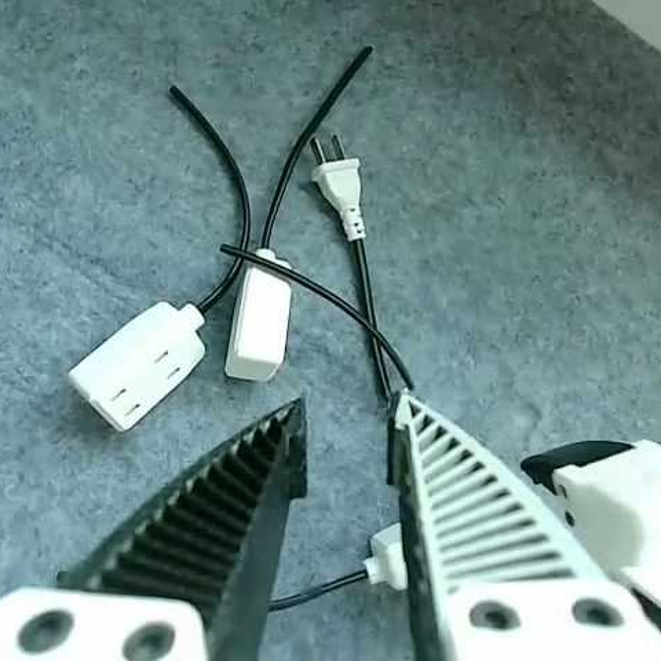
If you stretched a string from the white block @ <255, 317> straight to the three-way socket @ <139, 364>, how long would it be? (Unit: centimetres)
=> Approximately 4.9 centimetres
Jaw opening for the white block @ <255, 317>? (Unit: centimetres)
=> Approximately 2.2 centimetres
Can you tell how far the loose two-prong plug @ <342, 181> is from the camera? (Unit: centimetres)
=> Approximately 30.3 centimetres
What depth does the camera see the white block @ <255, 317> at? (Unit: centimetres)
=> Approximately 25.7 centimetres
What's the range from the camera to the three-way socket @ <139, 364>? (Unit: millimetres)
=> Approximately 245 millimetres
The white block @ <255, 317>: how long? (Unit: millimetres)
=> Approximately 47 millimetres
